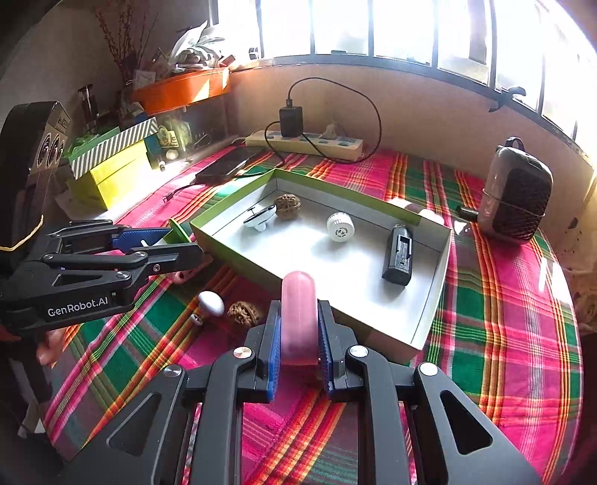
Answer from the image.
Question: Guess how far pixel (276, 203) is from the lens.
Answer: About 26.2 cm.

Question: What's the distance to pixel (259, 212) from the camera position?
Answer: I'd say 24.1 cm.

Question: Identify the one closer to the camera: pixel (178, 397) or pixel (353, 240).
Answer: That would be pixel (178, 397).

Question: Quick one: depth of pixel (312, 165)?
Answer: Looks like 39.4 cm.

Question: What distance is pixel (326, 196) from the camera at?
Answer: 28.2 cm from the camera.

